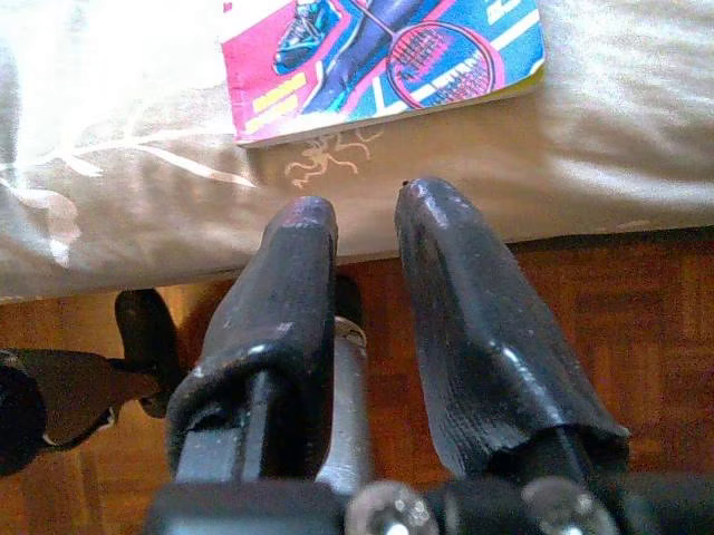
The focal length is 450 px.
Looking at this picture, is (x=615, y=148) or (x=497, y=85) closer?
(x=497, y=85)

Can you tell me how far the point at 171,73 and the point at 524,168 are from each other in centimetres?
18.3

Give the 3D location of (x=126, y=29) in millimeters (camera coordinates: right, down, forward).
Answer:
(-114, -118, 225)

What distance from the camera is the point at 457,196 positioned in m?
0.087

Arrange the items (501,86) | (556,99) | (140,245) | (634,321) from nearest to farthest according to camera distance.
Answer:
(501,86) < (556,99) < (140,245) < (634,321)

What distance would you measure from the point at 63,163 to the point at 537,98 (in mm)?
246

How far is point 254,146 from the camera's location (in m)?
0.229

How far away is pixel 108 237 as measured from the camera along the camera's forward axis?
26.3cm

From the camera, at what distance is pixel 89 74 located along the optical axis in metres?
0.229

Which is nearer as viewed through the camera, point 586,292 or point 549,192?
point 549,192

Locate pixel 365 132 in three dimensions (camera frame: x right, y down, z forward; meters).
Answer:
(0.006, -0.065, 0.221)

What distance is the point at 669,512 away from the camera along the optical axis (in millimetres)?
53

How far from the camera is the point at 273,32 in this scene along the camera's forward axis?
0.701 feet

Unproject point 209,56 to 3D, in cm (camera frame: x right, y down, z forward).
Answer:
(-7.2, -10.4, 22.3)

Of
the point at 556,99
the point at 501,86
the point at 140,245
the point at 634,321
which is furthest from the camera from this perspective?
the point at 634,321

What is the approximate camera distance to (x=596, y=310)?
0.689m

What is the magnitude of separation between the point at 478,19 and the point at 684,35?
10.2 centimetres

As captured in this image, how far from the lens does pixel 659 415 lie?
27.43 inches

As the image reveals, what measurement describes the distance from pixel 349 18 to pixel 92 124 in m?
0.144

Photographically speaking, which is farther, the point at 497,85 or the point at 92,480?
the point at 92,480

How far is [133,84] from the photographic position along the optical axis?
22.8cm

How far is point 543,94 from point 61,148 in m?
0.247

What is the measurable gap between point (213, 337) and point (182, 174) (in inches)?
7.73
